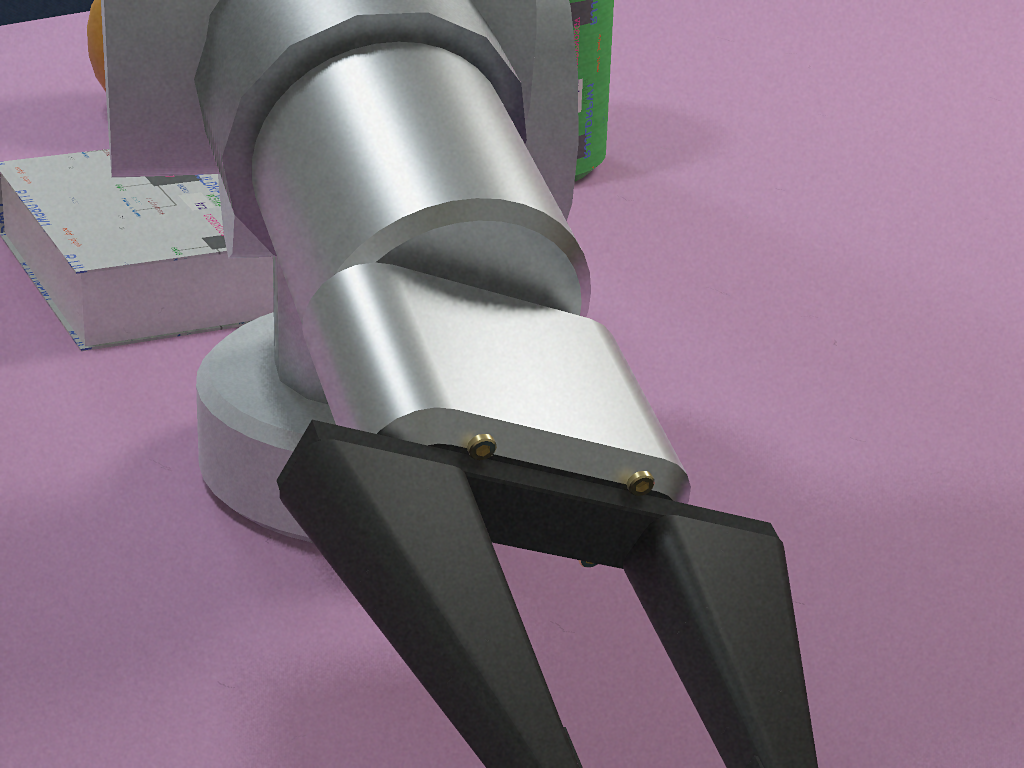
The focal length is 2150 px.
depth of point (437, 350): 0.38 m
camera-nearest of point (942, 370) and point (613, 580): point (613, 580)
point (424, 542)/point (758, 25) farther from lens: point (758, 25)
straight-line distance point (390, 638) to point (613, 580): 0.29 m
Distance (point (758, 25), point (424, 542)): 0.85 m
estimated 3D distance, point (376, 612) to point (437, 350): 0.06 m
